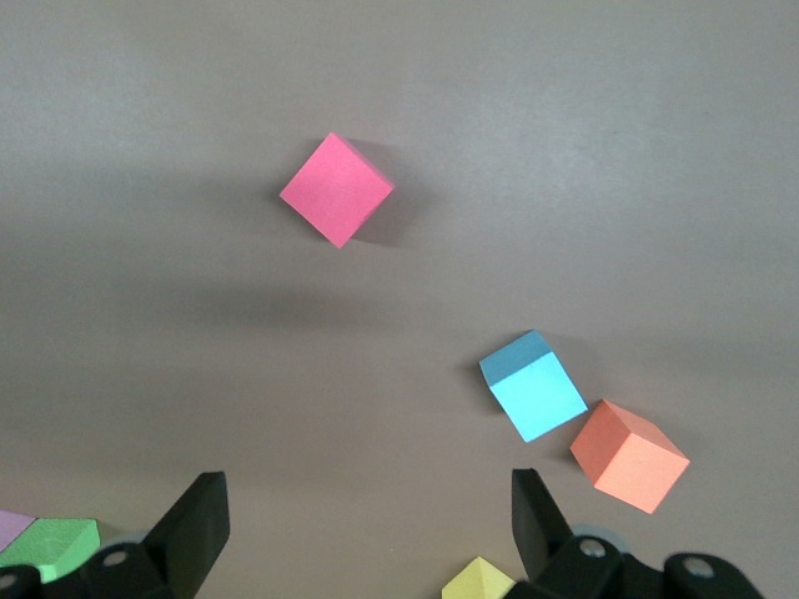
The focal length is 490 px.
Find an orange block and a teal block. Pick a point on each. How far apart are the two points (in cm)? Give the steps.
Orange block: at (628, 456), depth ~ 39.8 cm
Teal block: at (533, 387), depth ~ 38.8 cm
Offset in the image plane ~ 10.1 cm
Depth offset = 39.8 - 38.8 = 1.0 cm
Distance = sqrt(offset in the image plane**2 + depth offset**2) = sqrt(10.1**2 + 1.0**2) = 10.1 cm
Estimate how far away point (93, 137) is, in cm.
40.3
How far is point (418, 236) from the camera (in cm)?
41.7
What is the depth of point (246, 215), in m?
0.416
